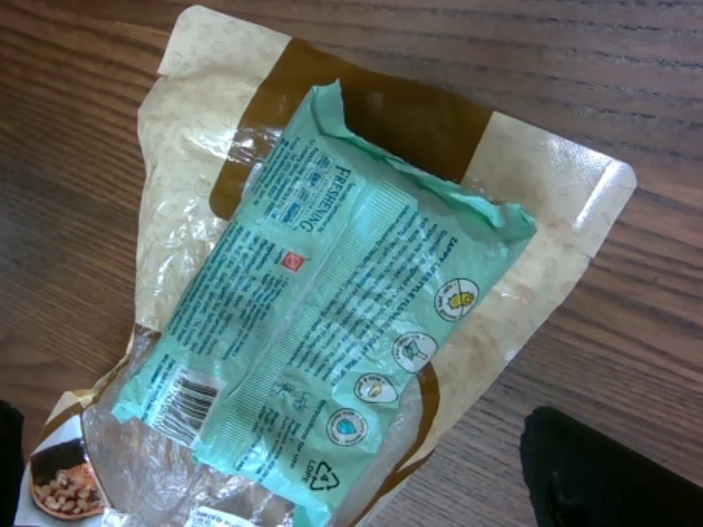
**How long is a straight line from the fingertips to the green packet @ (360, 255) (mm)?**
57 mm.

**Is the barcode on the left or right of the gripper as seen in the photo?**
Left.

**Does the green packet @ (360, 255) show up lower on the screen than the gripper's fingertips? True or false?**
False.

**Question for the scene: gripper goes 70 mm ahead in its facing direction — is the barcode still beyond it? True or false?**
False.

